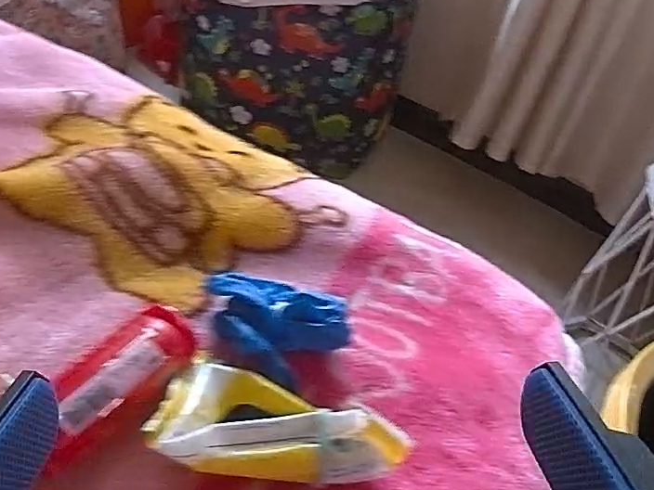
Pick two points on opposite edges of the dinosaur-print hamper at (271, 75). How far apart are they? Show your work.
True size ≈ 50.8 cm
Edge pixels: (180, 75), (399, 76)
Size in pixels = √((399 - 180)² + (76 - 75)²) = 219 px
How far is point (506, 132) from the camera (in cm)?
130.4
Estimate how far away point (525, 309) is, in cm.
36.3
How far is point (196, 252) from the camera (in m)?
0.33
